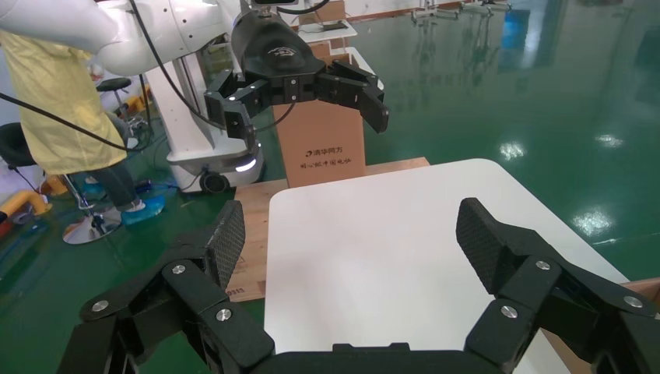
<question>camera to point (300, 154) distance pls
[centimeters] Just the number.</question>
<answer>111.0</answer>
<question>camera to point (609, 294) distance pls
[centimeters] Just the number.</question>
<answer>8.9</answer>
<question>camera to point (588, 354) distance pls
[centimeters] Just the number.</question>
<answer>9.5</answer>
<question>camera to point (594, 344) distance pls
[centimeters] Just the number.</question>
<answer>9.2</answer>
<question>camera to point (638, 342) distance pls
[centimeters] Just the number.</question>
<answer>7.6</answer>
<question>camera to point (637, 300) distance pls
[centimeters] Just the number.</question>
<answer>8.7</answer>
